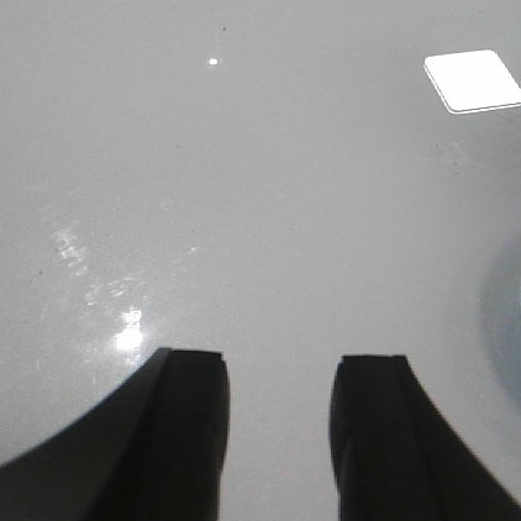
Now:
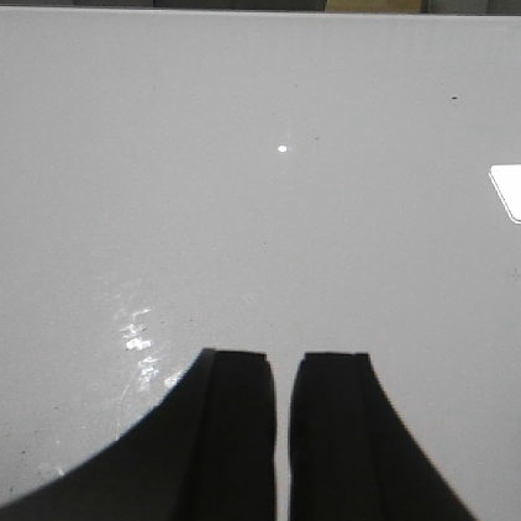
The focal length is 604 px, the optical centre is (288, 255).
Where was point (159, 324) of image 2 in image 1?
[73, 241]
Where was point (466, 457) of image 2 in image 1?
[397, 333]
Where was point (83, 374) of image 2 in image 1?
out of view
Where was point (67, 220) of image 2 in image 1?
out of view
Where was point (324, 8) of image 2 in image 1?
out of view
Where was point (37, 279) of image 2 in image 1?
out of view
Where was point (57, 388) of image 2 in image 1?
out of view
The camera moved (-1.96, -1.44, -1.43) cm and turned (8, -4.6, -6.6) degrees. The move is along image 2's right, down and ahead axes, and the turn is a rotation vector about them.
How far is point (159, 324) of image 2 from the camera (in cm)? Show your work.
Same point in image 1: (73, 241)
Lens distortion: small
With the camera's turn undone = (73, 241) rotated by (-8, 4.6, 6.6) degrees = (124, 303)
Disparity in x = 124 - 159 = -35 px
Pixels from centre = 124 - 288 = -164 px
Depth = (focal length * move right - pixels from centre * move ahead) / disparity = (604 * (-1.96) - (-164) * (-1.43)) / (-35) = (-1183.84 - 234.52) / (-35) = -1418.36 / (-35) = 40.5 cm
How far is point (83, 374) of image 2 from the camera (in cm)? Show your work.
Same point in image 1: out of view, so can't triangulate
Estimated depth ≈ 37.5 cm
